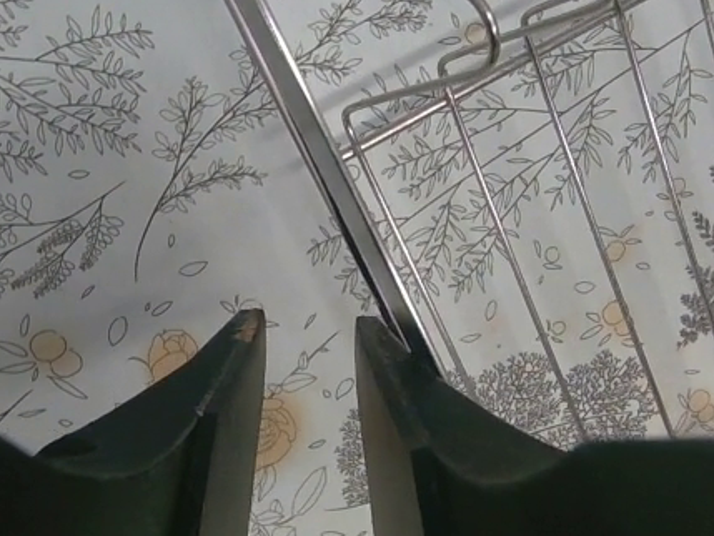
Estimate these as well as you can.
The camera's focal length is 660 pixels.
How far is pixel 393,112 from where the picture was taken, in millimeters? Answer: 213 mm from the camera.
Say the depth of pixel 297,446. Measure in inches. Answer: That's 9.0 in.
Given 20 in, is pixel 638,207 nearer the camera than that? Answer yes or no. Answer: Yes.
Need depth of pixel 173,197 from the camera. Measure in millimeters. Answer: 199 mm from the camera.
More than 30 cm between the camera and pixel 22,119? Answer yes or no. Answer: No.
